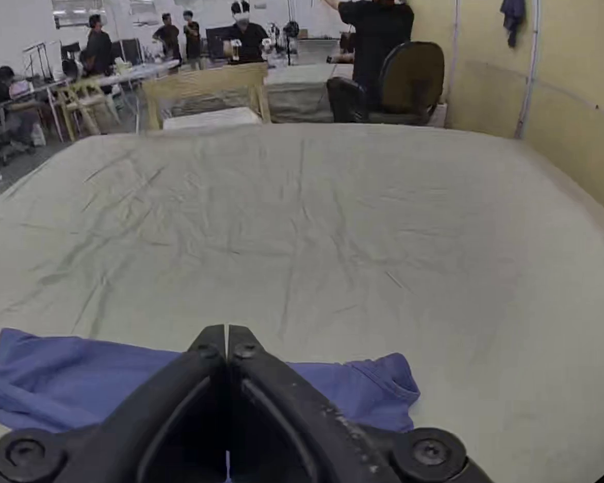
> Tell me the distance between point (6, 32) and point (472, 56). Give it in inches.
267.0
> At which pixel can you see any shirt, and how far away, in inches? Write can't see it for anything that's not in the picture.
(67, 378), 10.2 inches
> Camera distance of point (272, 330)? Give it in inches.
14.7
